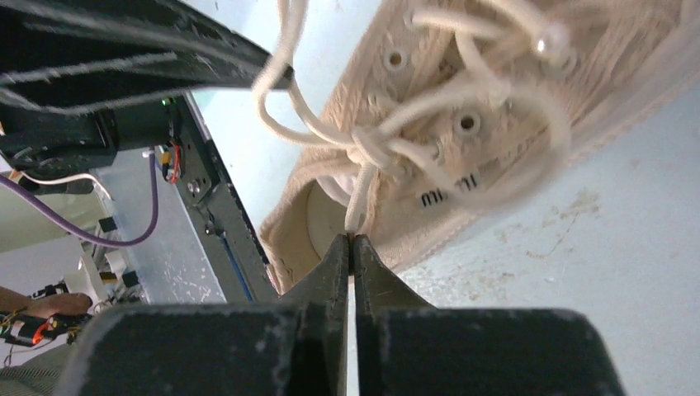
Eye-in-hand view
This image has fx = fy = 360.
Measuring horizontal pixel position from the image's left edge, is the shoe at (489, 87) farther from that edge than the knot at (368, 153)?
yes
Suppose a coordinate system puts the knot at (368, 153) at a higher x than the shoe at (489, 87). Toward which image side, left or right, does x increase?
left
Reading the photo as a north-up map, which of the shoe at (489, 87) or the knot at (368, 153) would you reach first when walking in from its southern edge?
the knot
